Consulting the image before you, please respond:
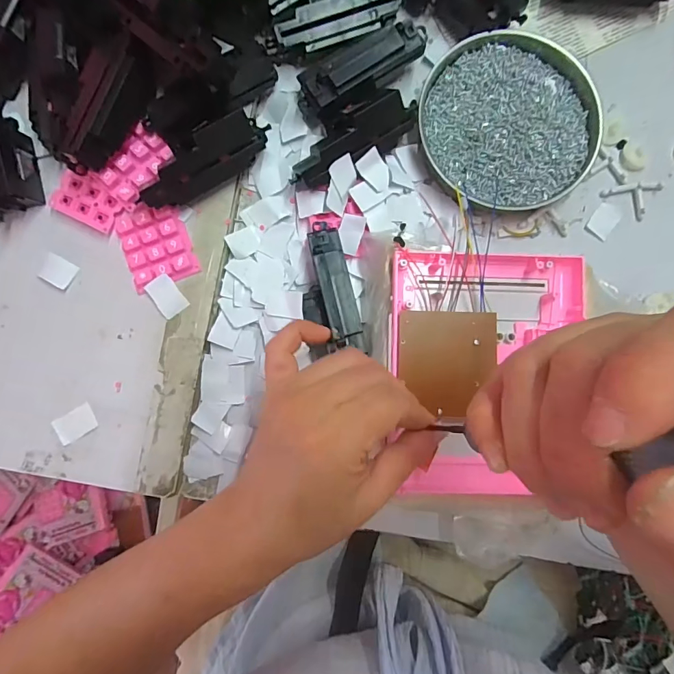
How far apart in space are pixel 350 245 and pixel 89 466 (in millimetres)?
251

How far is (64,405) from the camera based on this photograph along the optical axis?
1.023 ft

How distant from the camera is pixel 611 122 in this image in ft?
1.124

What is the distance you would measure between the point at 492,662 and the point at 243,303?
0.929 ft

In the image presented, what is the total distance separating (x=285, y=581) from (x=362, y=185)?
32.9cm

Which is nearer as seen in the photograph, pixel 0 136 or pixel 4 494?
pixel 0 136

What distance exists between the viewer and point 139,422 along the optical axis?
31.0cm

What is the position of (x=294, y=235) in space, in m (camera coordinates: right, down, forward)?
(-0.033, -0.078, 0.327)

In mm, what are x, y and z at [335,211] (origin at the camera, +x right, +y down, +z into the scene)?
(-1, -95, 320)

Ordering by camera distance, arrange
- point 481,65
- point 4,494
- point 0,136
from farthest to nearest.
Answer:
point 4,494
point 481,65
point 0,136

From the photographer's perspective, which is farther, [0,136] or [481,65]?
[481,65]

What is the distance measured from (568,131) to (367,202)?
16.2cm

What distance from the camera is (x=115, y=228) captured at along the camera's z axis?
1.038ft

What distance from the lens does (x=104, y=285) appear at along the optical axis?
1.042 feet

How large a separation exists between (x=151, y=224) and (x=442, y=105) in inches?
9.43

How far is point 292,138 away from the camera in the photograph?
1.084 feet

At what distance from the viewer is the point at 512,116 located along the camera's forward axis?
0.323m

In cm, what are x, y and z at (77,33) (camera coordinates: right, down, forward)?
(-18.5, -21.6, 30.0)

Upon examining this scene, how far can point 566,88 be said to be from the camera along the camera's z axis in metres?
0.331

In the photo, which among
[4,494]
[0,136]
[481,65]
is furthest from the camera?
[4,494]

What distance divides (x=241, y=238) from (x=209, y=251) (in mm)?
26

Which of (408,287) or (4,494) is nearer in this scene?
(408,287)

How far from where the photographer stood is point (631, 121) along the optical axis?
344 mm
